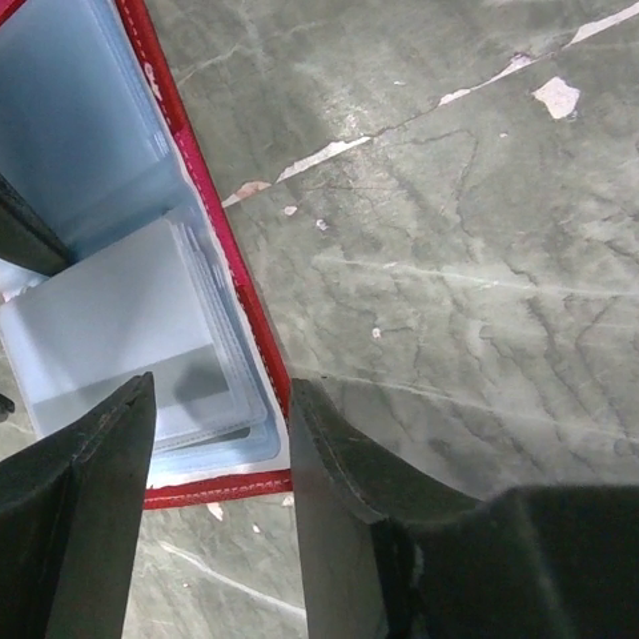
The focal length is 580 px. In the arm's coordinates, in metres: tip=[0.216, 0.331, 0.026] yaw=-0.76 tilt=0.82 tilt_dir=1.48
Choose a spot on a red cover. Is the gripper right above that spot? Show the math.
Red cover: at (232, 486)
Spot straight below the gripper: (228, 384)
Offset right in the picture ~ -0.006 m
Offset up in the picture ~ -0.037 m
Picture right, in the arm's axes = (cos(yaw), sin(yaw)) = (cos(-0.76), sin(-0.76)) = (0.725, -0.689)
Picture up, in the arm's axes = (-sin(yaw), cos(yaw)) = (0.689, 0.725)
Move = offset right * picture right + offset up * picture up = -0.006 * (0.725, -0.689) + (-0.037) * (0.689, 0.725) = (-0.030, -0.023) m
New position = tip + move = (0.216, 0.331) + (-0.030, -0.023) = (0.186, 0.308) m
Distance to move = sqrt((-0.030)**2 + (-0.023)**2) = 0.038 m
Lined up (within 0.02 m)? 0.038 >= 0.02, so no
